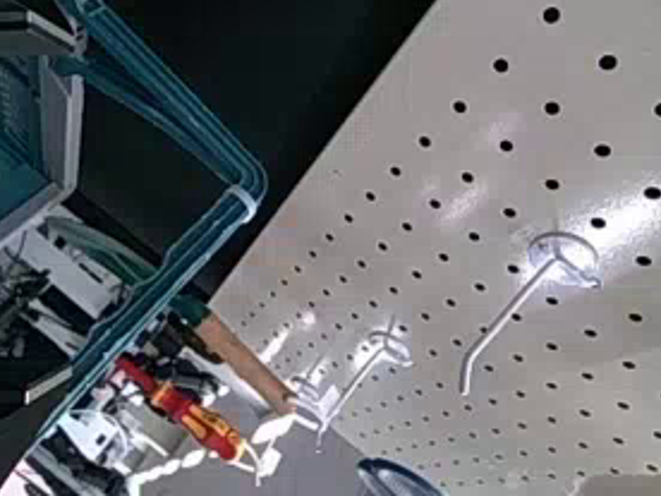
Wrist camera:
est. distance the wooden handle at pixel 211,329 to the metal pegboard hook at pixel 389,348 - 14.4 centimeters
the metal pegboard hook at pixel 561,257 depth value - 26.7 centimeters
